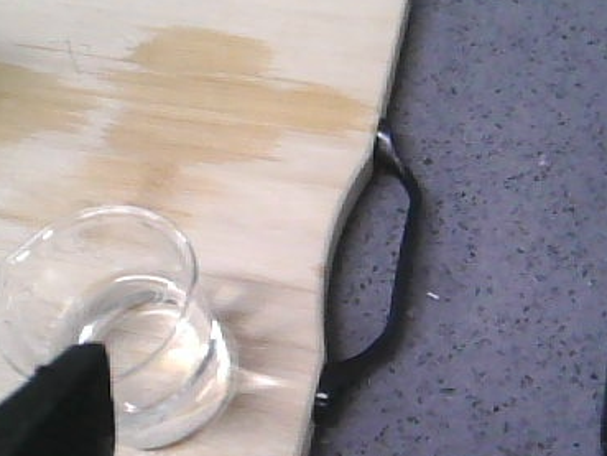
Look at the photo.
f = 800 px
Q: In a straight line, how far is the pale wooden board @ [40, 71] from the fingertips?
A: approximately 0.245 meters
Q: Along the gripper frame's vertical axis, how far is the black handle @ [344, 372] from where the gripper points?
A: 0.074 meters down
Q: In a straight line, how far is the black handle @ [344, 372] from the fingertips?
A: approximately 0.135 meters
